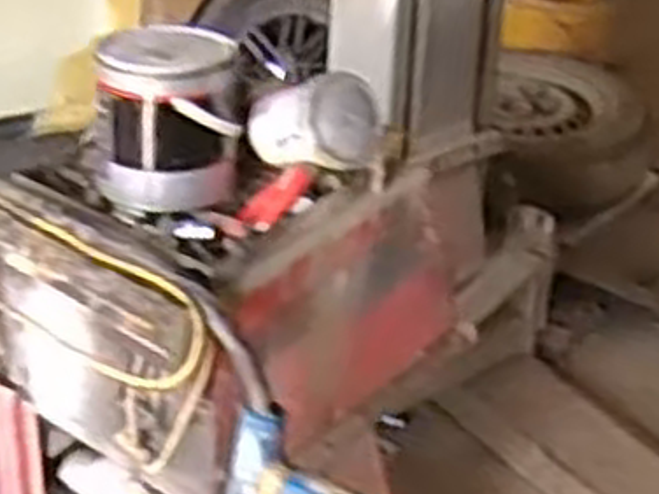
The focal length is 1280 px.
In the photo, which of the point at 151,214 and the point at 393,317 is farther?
the point at 393,317

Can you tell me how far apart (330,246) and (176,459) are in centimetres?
27.9

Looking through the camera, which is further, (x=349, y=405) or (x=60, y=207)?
(x=349, y=405)

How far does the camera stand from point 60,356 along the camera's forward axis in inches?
60.16

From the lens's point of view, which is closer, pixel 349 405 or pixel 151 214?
pixel 151 214

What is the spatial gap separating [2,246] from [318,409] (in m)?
0.41

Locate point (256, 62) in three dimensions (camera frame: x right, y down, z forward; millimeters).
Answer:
(-167, -429, 2955)

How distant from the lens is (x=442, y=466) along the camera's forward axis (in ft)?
7.90

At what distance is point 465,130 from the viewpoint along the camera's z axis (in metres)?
2.46

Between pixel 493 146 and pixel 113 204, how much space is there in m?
1.27

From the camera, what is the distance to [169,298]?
1.23m

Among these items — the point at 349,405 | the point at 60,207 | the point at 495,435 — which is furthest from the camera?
the point at 495,435

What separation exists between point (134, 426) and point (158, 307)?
221 mm

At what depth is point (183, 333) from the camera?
1235 millimetres

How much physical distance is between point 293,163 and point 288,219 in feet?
0.20

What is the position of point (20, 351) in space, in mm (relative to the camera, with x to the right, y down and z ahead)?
(-376, 128, 1545)

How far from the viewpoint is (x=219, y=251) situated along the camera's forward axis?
130.7cm

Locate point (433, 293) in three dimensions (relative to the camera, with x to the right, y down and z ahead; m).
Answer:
(0.124, 0.054, 1.587)

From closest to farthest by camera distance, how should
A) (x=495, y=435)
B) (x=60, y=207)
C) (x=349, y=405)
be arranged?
(x=60, y=207)
(x=349, y=405)
(x=495, y=435)

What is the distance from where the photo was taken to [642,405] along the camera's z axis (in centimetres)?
253.3

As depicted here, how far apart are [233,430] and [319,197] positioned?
27.9 centimetres

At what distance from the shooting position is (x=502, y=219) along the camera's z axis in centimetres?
263.6

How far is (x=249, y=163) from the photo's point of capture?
4.788ft
